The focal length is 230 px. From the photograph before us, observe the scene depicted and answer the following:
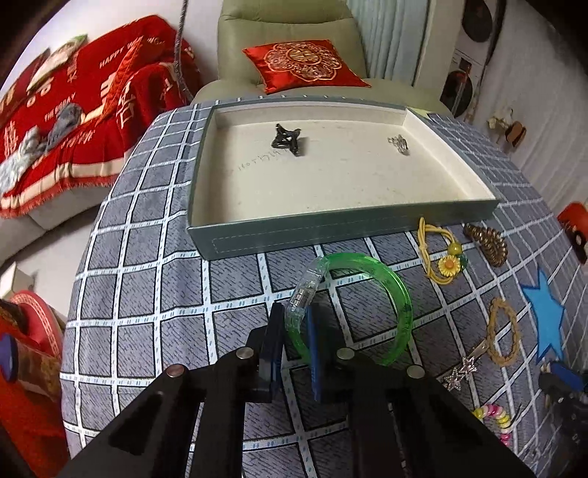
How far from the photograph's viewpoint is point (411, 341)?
4.77 inches

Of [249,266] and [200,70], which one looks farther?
[200,70]

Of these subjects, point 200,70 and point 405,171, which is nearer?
point 405,171

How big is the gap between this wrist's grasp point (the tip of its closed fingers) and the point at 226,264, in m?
0.056

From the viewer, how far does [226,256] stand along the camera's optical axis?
0.147 m

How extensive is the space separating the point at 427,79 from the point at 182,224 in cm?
141.5

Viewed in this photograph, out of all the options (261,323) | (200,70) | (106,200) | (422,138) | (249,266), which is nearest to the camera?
(261,323)

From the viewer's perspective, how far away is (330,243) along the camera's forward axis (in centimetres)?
15.9

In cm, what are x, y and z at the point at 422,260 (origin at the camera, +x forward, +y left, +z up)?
(15.6, -9.7, -0.7)

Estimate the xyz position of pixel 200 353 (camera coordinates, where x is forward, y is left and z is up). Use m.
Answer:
(0.113, 0.055, -0.059)

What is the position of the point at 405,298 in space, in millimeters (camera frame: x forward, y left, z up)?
(130, -69, -30)

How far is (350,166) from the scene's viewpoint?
209mm

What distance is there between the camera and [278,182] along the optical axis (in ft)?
0.621

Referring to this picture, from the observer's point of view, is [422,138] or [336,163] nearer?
[336,163]

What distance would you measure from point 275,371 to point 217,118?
28.5 cm

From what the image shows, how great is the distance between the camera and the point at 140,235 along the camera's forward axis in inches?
6.17

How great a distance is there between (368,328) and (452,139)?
405 mm

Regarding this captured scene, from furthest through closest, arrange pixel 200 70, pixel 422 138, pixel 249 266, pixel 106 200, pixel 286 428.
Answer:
pixel 200 70, pixel 422 138, pixel 106 200, pixel 249 266, pixel 286 428

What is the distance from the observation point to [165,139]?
0.796 ft

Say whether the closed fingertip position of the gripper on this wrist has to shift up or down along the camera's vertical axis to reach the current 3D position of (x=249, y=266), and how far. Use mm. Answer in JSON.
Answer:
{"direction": "up", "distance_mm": 25}

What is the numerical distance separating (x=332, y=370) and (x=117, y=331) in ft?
0.468

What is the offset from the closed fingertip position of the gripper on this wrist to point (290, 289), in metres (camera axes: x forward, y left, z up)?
(0.008, 0.003, 0.011)

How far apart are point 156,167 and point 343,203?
202mm

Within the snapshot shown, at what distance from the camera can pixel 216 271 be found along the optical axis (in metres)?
0.144

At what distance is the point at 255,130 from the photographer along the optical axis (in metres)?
0.247

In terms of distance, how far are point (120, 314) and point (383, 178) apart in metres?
0.253

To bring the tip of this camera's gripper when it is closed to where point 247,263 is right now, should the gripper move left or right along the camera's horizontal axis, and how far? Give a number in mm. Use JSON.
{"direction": "left", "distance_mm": 32}
